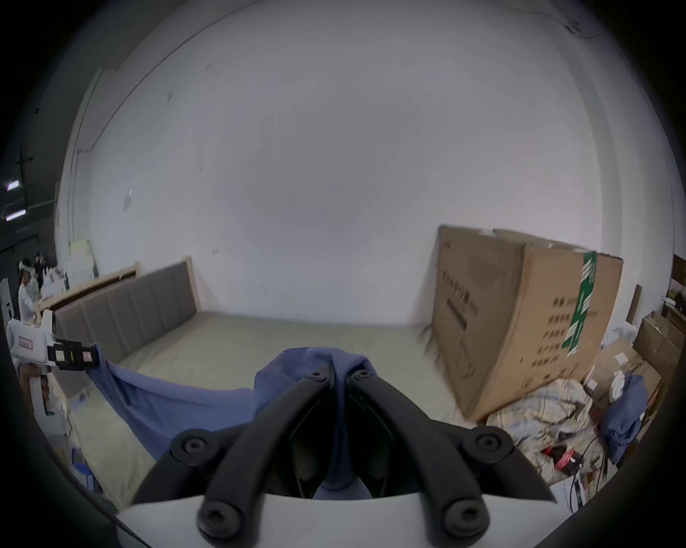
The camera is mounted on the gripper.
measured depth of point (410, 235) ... 90.0 cm
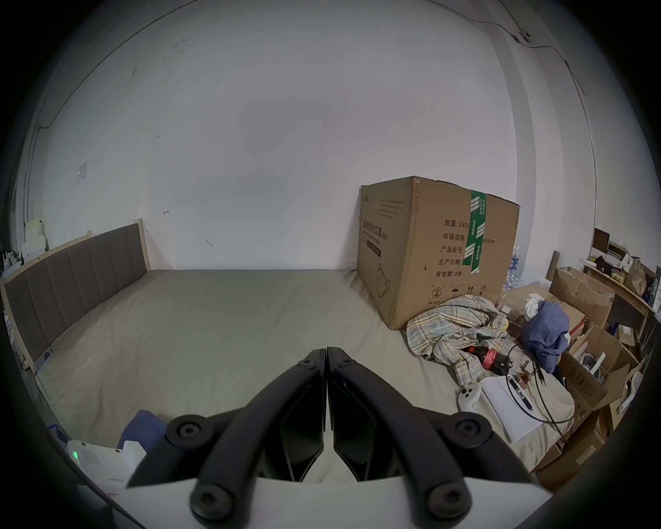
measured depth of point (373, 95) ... 85.0 cm
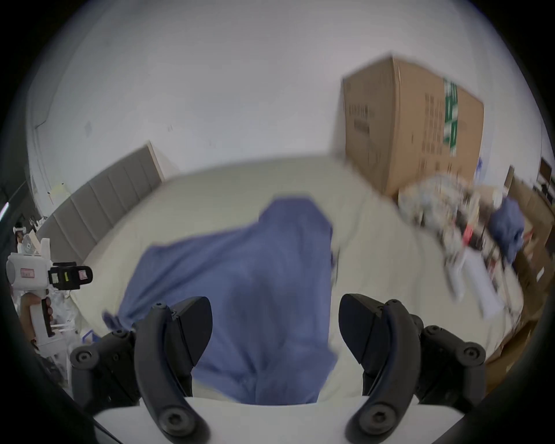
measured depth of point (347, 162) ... 84.5 cm
